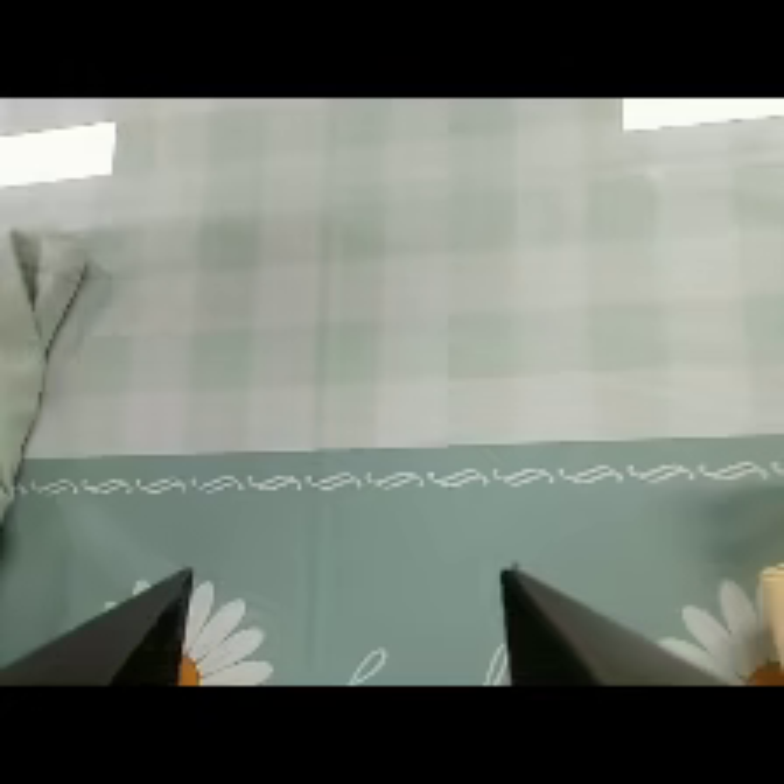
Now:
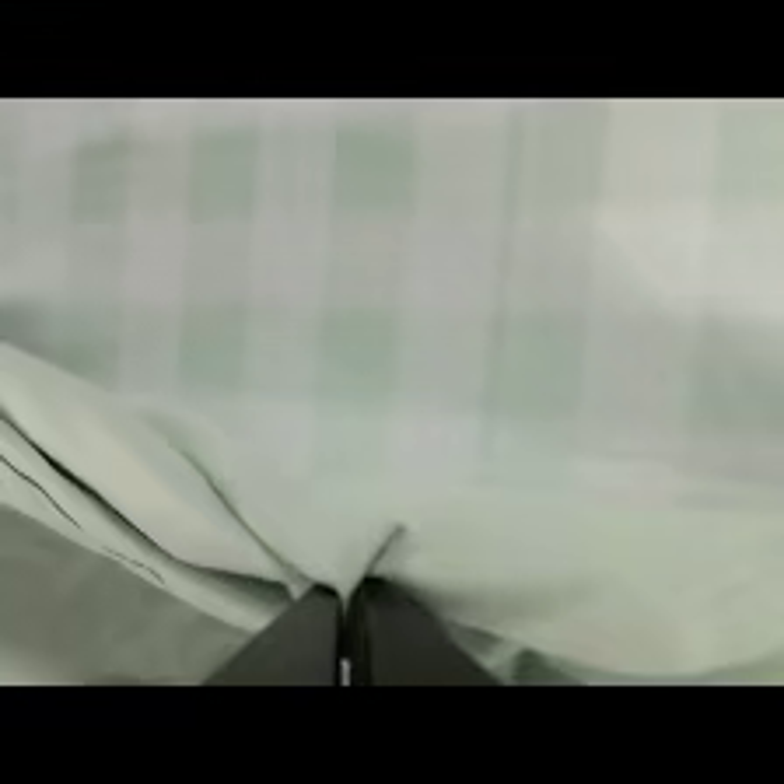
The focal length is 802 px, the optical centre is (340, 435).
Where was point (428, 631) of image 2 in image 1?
on the gripper
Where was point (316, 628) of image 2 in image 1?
on the gripper
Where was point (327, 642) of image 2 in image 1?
on the gripper
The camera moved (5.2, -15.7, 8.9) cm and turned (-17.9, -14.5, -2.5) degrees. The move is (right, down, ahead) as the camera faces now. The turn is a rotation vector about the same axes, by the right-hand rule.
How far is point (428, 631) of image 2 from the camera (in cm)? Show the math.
Same point in image 1: it moves with the camera, so can't triangulate
Depth ~ 15.4 cm
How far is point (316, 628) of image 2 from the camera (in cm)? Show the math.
Same point in image 1: it moves with the camera, so can't triangulate
Depth ~ 15.6 cm
